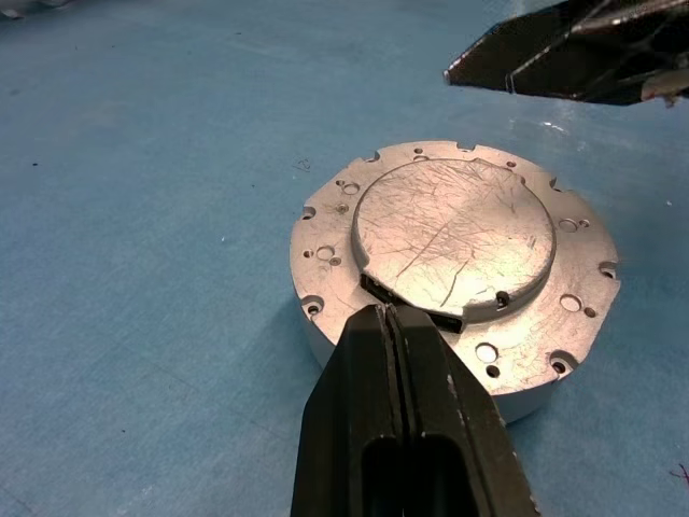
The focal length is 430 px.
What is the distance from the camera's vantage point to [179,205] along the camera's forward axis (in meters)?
0.205

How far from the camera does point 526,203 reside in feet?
0.412

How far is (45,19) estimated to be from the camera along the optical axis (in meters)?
0.365

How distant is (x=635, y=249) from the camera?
186 mm

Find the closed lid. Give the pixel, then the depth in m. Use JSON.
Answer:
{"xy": [451, 231], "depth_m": 0.120}

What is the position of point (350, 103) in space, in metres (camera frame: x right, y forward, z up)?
(0.004, 0.278, 0.103)

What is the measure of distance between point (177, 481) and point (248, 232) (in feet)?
0.342

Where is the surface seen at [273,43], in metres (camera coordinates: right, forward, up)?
(-0.057, 0.342, 0.176)

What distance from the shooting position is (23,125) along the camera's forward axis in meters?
0.253

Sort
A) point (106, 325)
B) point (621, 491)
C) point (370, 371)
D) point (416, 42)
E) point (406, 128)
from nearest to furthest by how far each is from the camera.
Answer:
point (370, 371)
point (621, 491)
point (106, 325)
point (406, 128)
point (416, 42)

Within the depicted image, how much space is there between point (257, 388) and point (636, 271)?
15.9 centimetres

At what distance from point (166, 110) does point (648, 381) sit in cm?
28.4

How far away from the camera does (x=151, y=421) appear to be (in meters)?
0.135

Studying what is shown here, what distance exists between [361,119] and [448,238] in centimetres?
17.0

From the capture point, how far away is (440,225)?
12.1 cm

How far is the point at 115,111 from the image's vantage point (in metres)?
0.265

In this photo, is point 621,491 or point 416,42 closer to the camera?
point 621,491

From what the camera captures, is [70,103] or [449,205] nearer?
[449,205]
